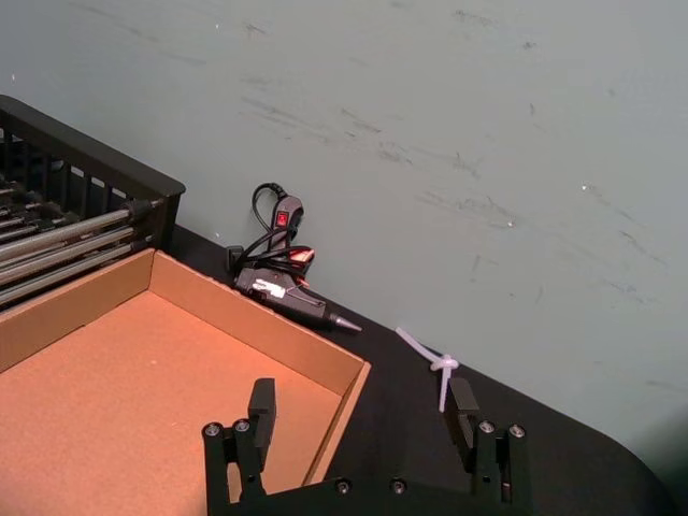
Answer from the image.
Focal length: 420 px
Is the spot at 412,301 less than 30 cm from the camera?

No

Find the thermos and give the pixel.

This photo doesn't show any thermos.

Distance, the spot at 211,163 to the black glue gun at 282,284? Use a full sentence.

As the crow flies, the spot at 211,163 to the black glue gun at 282,284 is 15 cm.

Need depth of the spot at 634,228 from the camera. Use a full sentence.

Judging by eye, the spot at 634,228 is 33 cm from the camera.

